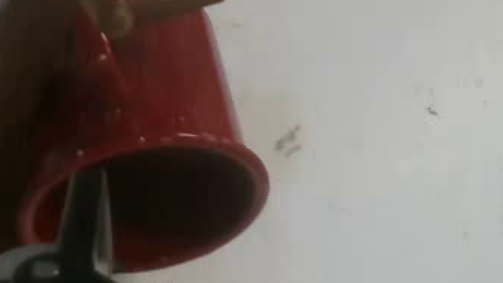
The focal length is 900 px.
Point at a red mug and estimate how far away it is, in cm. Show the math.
Location: (142, 110)
Opposite edges: (29, 149), (240, 136)
Apparent span = √((240 - 29)² + (149 - 136)²) = 211 px
True span ≈ 8.2 cm
Distance from the camera = focal length · true span / apparent span = 900 · 8.2 / 211 = 35.0 cm
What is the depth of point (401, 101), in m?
0.561
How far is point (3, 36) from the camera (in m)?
0.310
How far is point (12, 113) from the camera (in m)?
0.346
